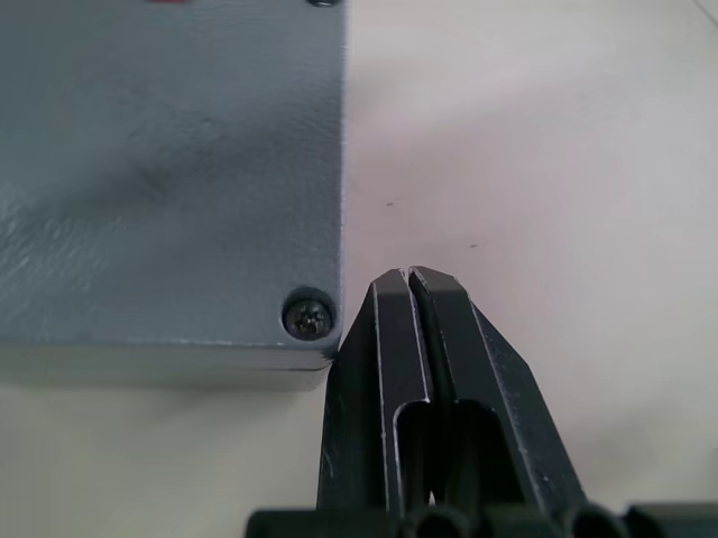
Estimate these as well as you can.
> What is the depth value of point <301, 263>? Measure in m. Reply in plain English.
The depth of point <301, 263> is 0.071 metres.
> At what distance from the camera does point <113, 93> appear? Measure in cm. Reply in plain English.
From where the picture was taken, point <113, 93> is about 7.5 centimetres away.
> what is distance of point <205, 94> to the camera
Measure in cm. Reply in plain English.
The range from the camera to point <205, 94> is 7.7 centimetres.
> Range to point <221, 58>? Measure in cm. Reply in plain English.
From the lens, point <221, 58> is about 8.0 centimetres away.
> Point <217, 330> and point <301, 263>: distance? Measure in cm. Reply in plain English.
The distance separating point <217, 330> and point <301, 263> is roughly 1.6 centimetres.
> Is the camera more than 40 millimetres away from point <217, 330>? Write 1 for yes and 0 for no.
1
